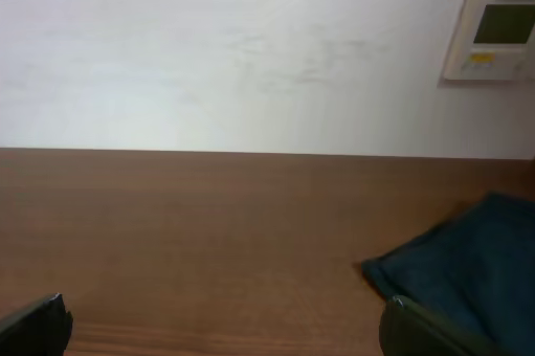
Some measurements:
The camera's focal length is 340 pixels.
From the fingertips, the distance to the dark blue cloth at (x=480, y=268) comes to 37 cm.
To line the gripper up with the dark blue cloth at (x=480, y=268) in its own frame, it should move 26 cm to the right and 15 cm down.
